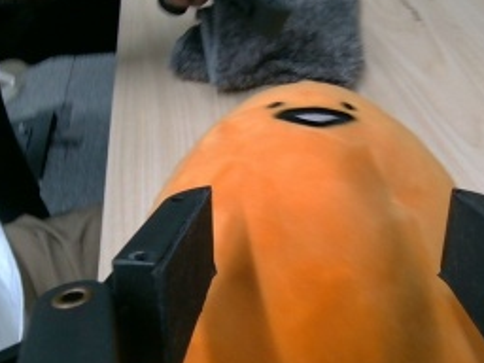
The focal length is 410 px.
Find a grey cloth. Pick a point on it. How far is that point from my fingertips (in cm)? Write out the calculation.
Where the fingertips would meet: at (321, 209), depth: about 11.2 cm
Grey cloth: at (225, 57), depth: about 30.3 cm
Ahead = object depth - fingertip depth = 30.3 - 11.2 = 19.1 cm
Right of the fingertips: about -5.5 cm
Down from the fingertips: about -10.1 cm
Distance = sqrt(ahead^2 + right^2 + down^2) = sqrt(19.1^2 + (-5.5)^2 + (-10.1)^2) = 22.3 cm
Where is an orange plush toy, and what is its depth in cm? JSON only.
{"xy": [335, 331], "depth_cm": 9.2}
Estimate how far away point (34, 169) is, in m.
1.212
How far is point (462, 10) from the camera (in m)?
0.353
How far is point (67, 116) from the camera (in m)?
1.384
